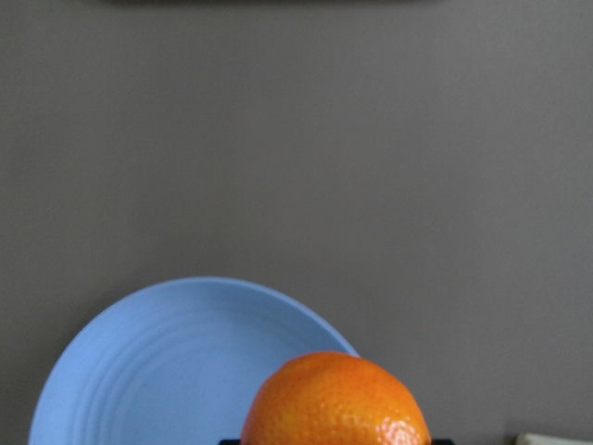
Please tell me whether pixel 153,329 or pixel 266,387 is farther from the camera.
Pixel 153,329
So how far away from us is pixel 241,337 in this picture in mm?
276 millimetres
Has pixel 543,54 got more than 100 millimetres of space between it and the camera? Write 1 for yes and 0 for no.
1
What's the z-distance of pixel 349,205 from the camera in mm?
283 millimetres
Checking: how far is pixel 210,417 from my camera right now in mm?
275 millimetres
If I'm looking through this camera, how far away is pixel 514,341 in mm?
258 millimetres
